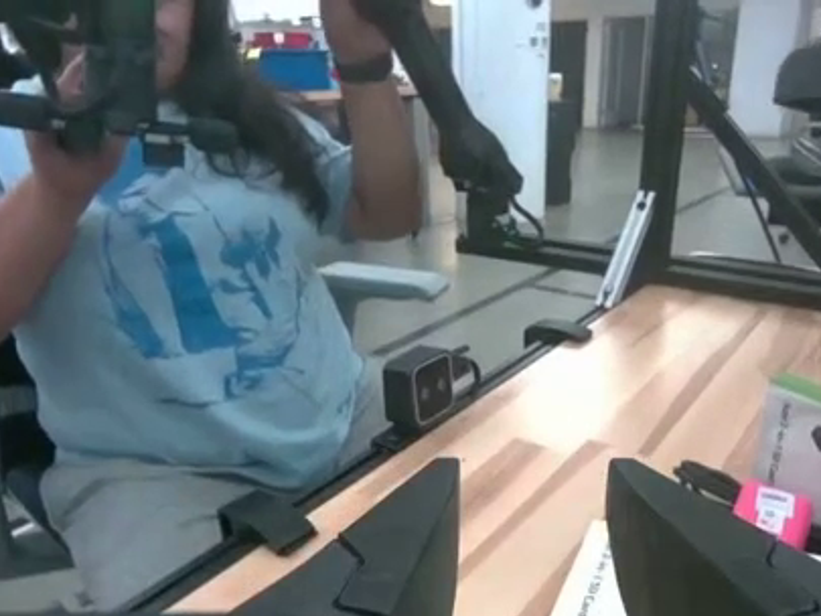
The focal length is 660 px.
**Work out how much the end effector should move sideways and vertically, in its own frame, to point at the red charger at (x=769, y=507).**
13.2 cm to the right and 11.8 cm down

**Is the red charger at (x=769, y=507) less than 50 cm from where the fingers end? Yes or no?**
yes

